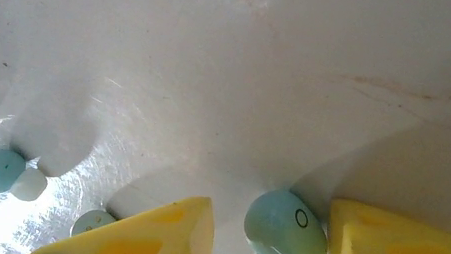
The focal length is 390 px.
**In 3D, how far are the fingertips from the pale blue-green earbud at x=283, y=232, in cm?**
0.8cm.

